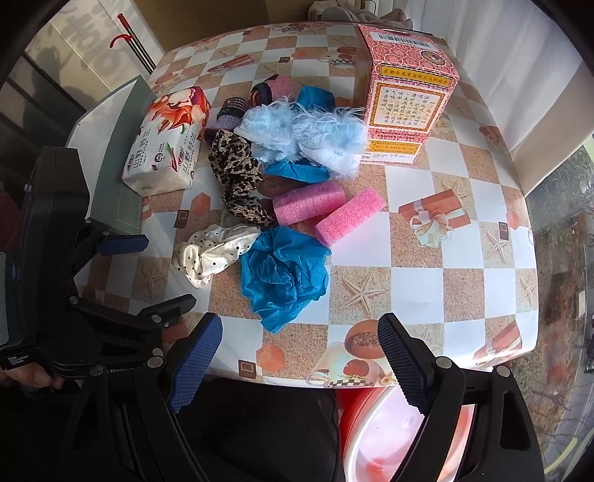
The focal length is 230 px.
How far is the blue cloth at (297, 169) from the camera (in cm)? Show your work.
Real size: about 6.3 cm
Edge pixels: (271, 163), (329, 176)
Size in pixels = sqrt((329 - 271)^2 + (176 - 163)^2) = 59 px
Distance = focal length * real size / size in pixels = 230 * 6.3 / 59 = 24.6 cm
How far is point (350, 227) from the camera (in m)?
0.20
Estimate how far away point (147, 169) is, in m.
0.22
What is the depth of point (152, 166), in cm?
21.7
